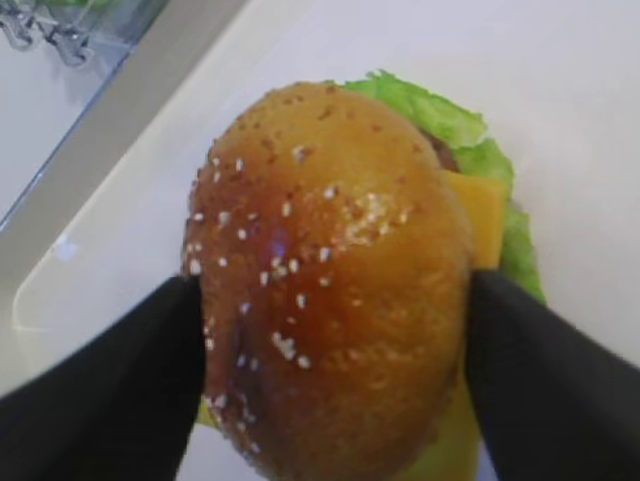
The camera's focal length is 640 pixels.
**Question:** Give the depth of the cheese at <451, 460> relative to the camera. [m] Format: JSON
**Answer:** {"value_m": 0.150}

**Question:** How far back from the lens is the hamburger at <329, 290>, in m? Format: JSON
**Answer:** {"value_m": 0.109}

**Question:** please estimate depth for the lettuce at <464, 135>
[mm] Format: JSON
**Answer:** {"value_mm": 171}

